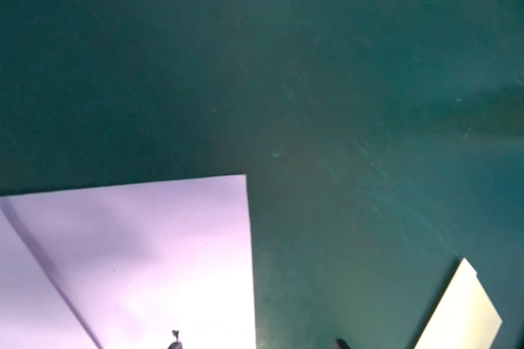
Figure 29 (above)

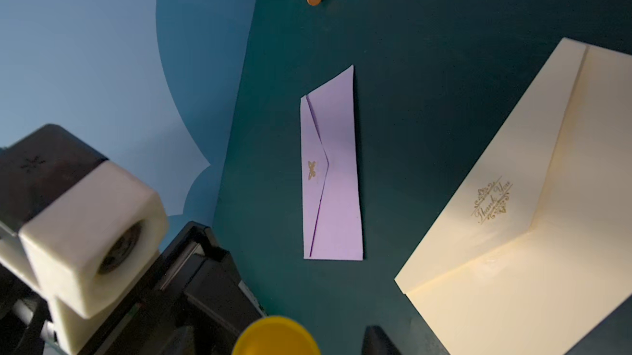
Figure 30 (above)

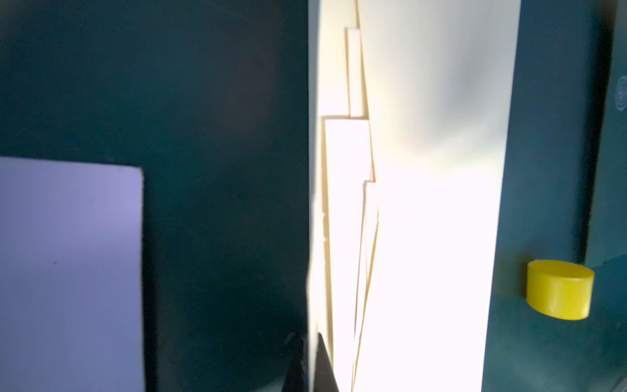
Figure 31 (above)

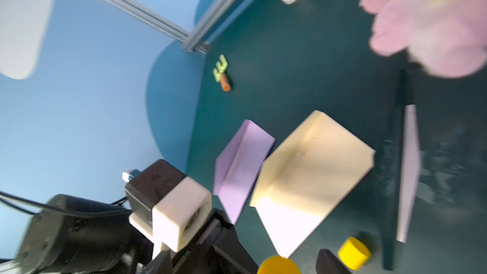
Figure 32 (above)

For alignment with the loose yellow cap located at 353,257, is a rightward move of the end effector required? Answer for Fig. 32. yes
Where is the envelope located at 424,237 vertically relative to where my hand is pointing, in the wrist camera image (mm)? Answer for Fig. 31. up 27 mm
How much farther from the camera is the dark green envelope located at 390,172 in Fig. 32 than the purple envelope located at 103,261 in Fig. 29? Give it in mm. 115 mm
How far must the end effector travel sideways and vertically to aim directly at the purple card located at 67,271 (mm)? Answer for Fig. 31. left 78 mm, then up 40 mm
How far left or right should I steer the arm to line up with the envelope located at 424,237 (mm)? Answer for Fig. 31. right 57 mm
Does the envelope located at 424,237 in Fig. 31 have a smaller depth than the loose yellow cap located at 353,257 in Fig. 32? yes
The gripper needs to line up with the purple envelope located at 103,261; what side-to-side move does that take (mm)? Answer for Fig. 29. left 64 mm
